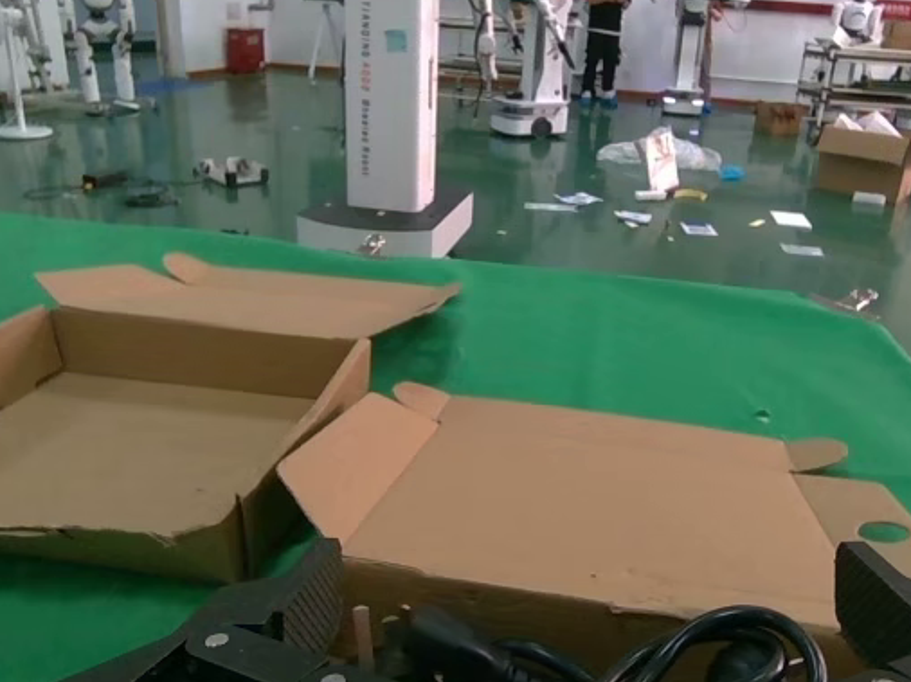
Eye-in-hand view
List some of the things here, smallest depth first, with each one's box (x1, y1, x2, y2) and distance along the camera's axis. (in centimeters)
1. white mobile robot: [193, 157, 270, 189], 404.6 cm
2. clear plastic bag: [598, 139, 722, 173], 489.1 cm
3. red box: [227, 29, 265, 74], 699.5 cm

